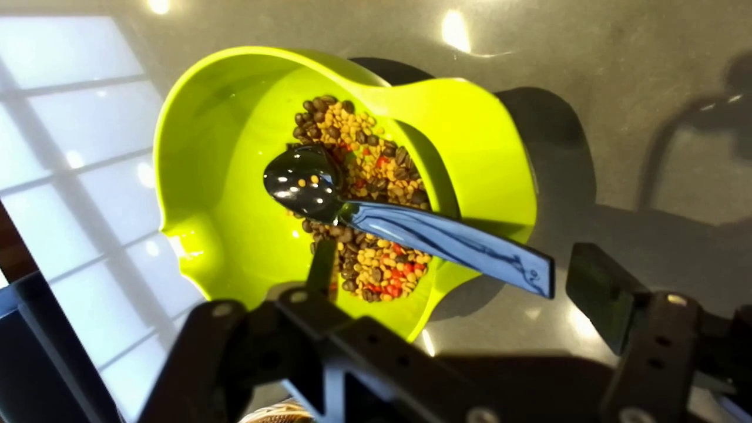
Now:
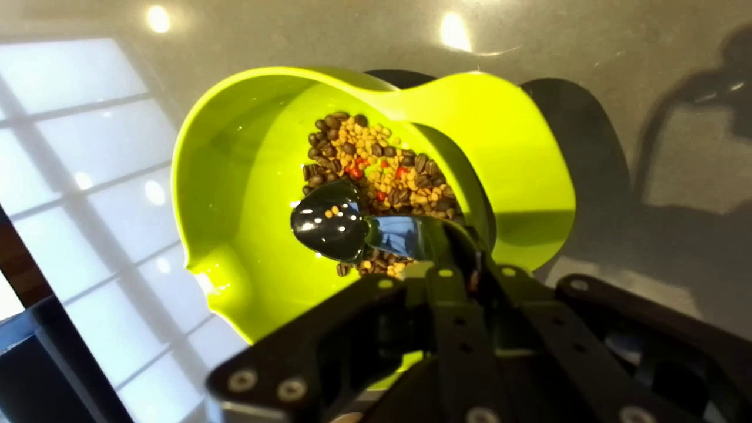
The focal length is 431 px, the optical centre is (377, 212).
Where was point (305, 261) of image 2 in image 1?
[279, 238]
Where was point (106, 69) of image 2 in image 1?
[100, 46]
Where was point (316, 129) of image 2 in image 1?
[303, 109]
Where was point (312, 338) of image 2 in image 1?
on the gripper
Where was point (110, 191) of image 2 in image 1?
[101, 172]
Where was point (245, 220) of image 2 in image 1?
[228, 196]
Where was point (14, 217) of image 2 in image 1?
[3, 193]
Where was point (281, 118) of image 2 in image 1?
[265, 96]
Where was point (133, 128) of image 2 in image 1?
[124, 106]
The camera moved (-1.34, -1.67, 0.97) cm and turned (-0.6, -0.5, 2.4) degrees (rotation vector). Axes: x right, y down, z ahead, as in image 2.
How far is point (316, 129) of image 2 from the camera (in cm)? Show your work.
Match in image 1: (303, 109)
Lens distortion: small
Corrected for the turn = (303, 109) rotated by (0.6, 0.5, -2.4) degrees = (302, 107)
Parallax in y = 107 − 129 = -22 px
Pixels from centre = 107 − 212 = -105 px
Depth = (focal length × move down − pixels from centre × move ahead) ÷ parallax = (431 × (-1.67) − (-105) × 0.97) ÷ (-22) = (-719.77 − (-101.85)) ÷ (-22) = -617.92 ÷ (-22) = 28.1 cm
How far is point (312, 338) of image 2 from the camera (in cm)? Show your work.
Match in image 1: it moves with the camera, so can't triangulate
Estimated depth ≈ 9.6 cm
